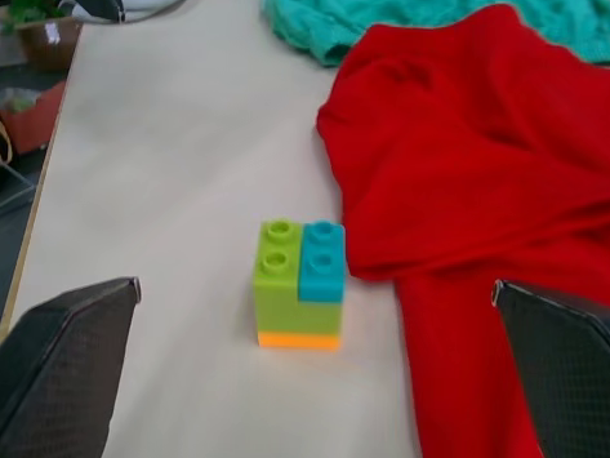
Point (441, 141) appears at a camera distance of 26.8 centimetres.
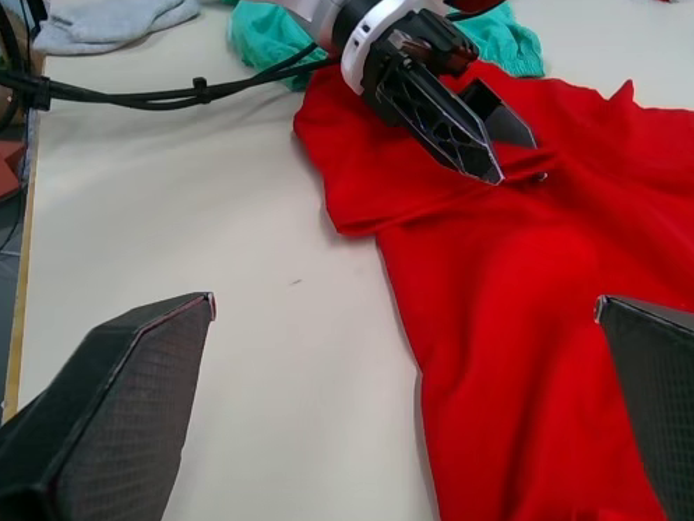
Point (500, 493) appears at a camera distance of 16.3 centimetres.
